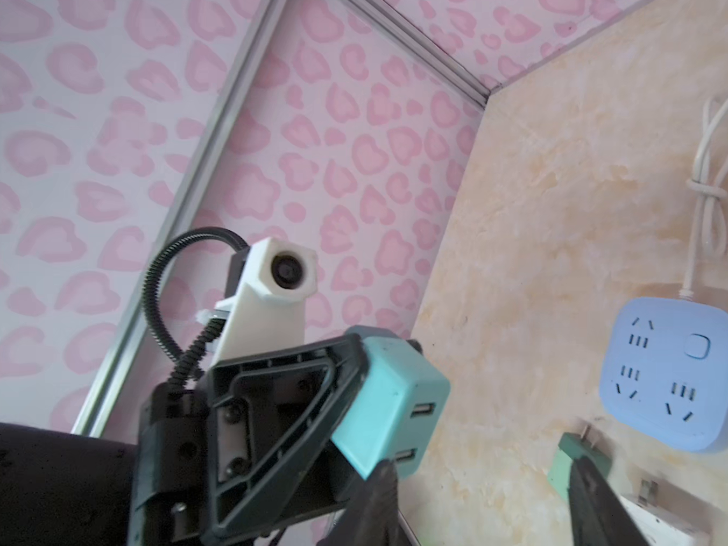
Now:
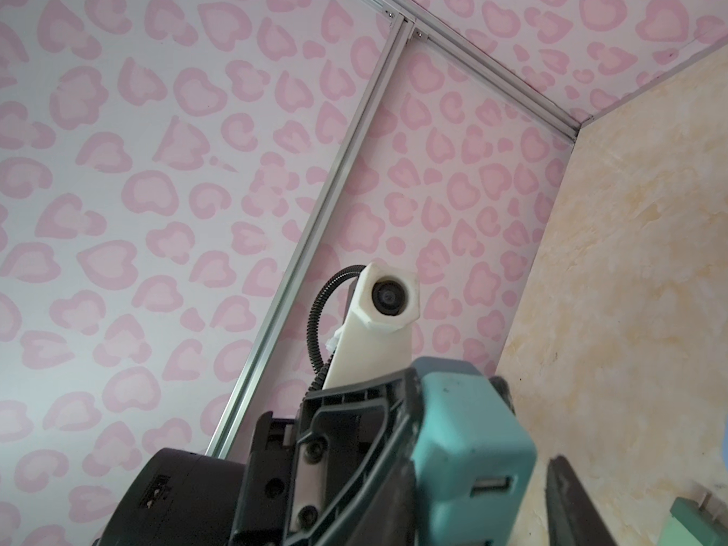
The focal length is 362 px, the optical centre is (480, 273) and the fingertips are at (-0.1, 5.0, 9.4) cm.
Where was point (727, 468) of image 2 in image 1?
[603, 403]
